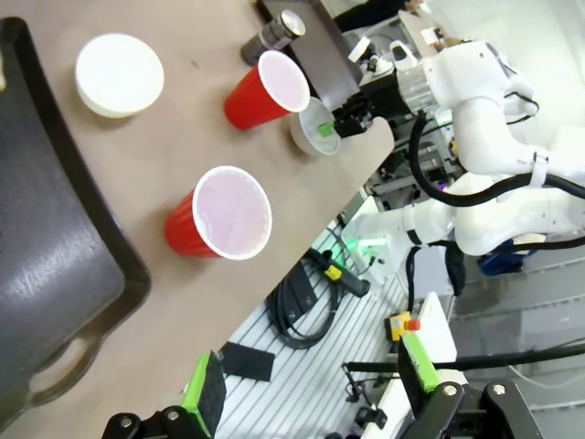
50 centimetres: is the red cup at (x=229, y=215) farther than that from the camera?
No.
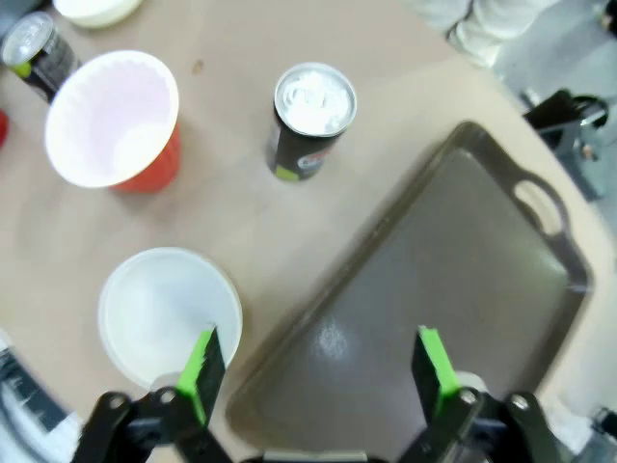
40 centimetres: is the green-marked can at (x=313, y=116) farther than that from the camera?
No.
